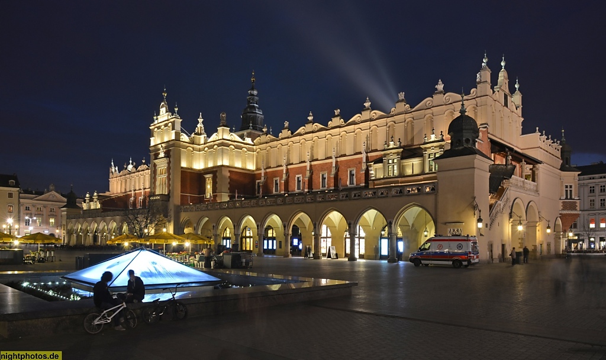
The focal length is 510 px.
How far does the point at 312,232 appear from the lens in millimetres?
47281

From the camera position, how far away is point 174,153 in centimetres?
6184

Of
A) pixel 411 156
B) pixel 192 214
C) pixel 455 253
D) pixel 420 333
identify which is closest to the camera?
pixel 420 333

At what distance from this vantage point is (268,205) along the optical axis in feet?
162

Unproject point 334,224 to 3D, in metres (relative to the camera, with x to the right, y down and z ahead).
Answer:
(2.93, 4.16, 48.16)

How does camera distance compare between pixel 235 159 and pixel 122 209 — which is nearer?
pixel 235 159

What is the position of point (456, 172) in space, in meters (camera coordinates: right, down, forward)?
(10.39, -0.54, 34.50)

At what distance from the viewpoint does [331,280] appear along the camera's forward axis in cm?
1677

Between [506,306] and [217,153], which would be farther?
[217,153]

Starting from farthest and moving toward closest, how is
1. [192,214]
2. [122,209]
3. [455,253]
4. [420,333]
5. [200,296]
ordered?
[122,209]
[192,214]
[455,253]
[200,296]
[420,333]

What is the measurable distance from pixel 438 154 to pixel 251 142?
28.8 m

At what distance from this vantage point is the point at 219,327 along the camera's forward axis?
11148 millimetres

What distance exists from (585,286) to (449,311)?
32.9ft

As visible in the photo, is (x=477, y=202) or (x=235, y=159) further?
(x=235, y=159)

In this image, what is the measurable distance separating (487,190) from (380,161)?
14.3 metres

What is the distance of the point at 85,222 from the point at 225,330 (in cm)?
7384

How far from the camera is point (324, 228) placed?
5019 cm

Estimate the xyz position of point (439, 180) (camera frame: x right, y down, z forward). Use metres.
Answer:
(9.48, 0.02, 35.44)

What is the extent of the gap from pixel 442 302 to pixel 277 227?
131ft

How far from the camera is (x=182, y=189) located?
202 ft

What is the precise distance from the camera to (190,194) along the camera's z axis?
62.1 m

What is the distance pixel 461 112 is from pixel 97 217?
56365 millimetres

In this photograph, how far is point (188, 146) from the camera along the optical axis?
63.6m
